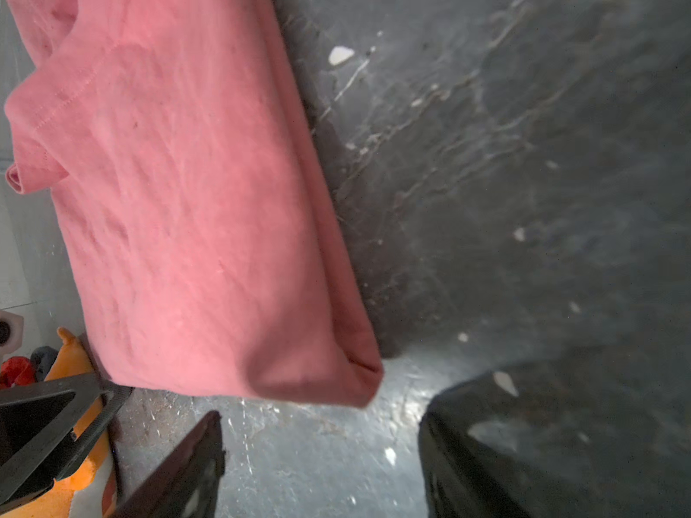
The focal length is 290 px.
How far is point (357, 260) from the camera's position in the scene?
0.336 ft

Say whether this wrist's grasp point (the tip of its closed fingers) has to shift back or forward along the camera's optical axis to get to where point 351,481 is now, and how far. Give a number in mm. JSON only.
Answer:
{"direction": "forward", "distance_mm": 25}

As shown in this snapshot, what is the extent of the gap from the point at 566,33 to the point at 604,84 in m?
0.013

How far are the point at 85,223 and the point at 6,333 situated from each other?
129mm

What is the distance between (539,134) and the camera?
0.235ft

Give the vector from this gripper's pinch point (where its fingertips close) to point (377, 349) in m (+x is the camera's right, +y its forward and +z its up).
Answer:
(0.020, 0.008, 0.021)

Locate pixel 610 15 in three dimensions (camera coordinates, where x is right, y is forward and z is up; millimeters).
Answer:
(53, 63, 46)

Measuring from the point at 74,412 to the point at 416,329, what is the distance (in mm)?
244

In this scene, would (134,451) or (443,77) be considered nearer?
(443,77)

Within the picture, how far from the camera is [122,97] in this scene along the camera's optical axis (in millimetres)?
124

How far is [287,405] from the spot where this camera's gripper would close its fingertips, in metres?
0.046

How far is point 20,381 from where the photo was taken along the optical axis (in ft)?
1.106

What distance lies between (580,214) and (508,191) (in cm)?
1.5

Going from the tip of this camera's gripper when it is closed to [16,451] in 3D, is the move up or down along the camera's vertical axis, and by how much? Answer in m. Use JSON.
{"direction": "down", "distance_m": 0.068}

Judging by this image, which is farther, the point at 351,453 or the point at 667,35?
the point at 351,453

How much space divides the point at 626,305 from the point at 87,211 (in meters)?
0.263

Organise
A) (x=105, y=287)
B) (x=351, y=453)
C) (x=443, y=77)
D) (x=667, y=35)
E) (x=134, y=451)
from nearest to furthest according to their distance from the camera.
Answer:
(x=667, y=35) → (x=443, y=77) → (x=351, y=453) → (x=105, y=287) → (x=134, y=451)

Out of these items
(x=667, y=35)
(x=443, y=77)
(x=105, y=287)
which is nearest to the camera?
(x=667, y=35)

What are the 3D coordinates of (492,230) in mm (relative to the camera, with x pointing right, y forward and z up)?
(38, 80, 7)

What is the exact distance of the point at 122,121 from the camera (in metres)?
0.126

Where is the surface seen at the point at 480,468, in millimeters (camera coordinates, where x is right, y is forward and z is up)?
(32, 73, -47)

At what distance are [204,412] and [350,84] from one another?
0.626 ft

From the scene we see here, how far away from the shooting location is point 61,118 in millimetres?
152

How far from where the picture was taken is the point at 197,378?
0.126m

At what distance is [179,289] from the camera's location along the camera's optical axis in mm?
118

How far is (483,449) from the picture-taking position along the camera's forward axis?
0.089 meters

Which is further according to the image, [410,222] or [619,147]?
[410,222]
